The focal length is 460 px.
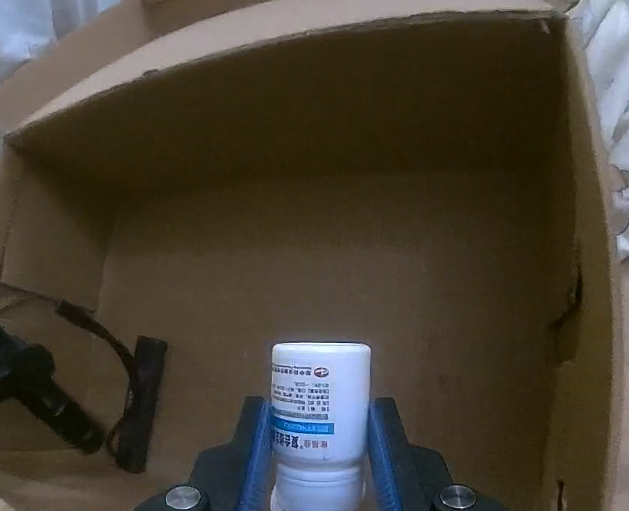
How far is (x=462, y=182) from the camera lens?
0.213m

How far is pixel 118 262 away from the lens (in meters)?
0.284

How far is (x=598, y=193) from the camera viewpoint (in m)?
0.097

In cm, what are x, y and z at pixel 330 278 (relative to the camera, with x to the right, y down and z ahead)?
(0.8, 1.1, 22.5)

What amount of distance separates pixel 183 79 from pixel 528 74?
12.9 centimetres

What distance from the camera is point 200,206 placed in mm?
270

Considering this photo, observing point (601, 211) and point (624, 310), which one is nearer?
point (601, 211)

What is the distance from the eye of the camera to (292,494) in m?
0.105

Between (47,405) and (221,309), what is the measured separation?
4.17 inches

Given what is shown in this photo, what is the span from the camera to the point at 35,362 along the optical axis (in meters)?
0.165

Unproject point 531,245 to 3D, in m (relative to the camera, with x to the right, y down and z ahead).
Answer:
(0.098, -0.006, 0.192)

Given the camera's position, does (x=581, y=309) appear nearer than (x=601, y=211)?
No

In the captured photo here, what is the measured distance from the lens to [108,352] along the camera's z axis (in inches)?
10.46

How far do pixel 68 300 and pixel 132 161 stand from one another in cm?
9.9

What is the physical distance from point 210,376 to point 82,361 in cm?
10.1

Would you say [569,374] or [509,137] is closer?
[569,374]

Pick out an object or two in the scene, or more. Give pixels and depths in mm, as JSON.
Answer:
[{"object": "black bar", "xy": [146, 406], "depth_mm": 236}, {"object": "open cardboard box", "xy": [592, 242], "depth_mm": 103}, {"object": "black flashlight", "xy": [68, 417], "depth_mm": 190}, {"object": "white medicine bottle", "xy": [321, 399], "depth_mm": 105}]

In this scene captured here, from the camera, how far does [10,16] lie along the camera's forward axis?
372 millimetres
